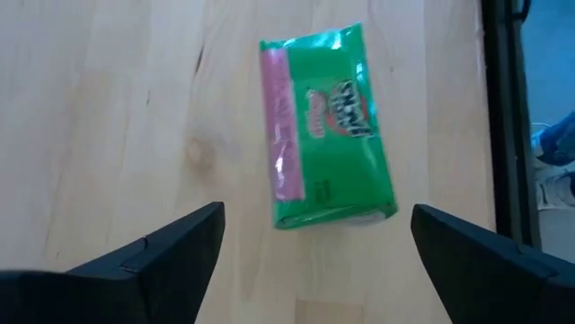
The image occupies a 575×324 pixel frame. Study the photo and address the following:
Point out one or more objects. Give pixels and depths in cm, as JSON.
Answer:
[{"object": "black frame rail", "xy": [503, 117], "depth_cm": 22.4}, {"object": "flat green shiny packet", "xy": [327, 125], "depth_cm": 9.5}]

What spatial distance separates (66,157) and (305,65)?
0.221 meters

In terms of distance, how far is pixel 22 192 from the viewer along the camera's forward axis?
8.72 inches

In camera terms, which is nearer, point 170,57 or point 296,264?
point 296,264

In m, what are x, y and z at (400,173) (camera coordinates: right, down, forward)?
(0.083, 0.006, 0.219)

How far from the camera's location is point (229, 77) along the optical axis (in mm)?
236

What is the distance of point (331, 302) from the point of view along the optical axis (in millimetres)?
202

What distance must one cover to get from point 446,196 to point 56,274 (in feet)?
0.755

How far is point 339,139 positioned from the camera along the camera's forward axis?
0.309 ft

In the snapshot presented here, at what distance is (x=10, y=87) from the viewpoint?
0.783 ft

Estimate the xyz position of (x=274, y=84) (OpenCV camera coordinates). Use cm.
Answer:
(-0.5, -2.8, 10.2)

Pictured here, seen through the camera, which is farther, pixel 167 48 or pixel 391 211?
pixel 167 48

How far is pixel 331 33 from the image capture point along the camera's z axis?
4.17 inches

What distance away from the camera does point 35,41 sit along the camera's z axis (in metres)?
0.247

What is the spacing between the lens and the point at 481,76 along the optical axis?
23.4 cm

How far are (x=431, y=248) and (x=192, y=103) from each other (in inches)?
7.94

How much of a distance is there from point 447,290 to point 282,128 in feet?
0.232

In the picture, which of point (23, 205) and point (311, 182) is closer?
point (311, 182)
